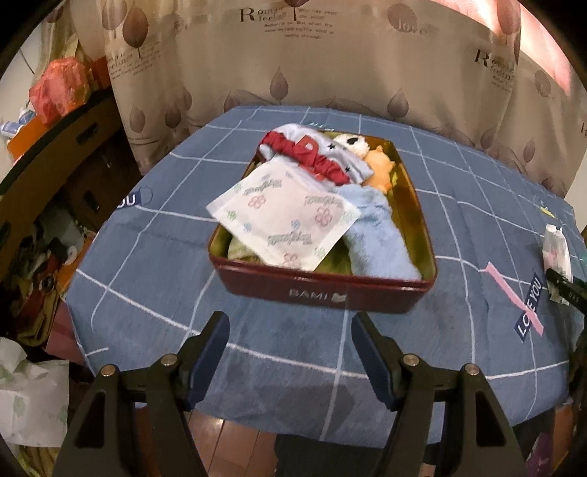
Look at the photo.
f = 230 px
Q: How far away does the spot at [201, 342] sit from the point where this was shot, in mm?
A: The camera is 83 mm from the spot at [201, 342].
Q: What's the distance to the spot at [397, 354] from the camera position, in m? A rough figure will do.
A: About 0.07 m from the camera.
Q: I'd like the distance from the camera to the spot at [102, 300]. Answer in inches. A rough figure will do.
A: Its depth is about 7 in.
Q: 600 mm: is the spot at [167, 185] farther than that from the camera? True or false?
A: false
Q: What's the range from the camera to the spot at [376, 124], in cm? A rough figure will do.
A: I'd estimate 41 cm.
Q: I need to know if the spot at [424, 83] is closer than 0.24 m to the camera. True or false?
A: false
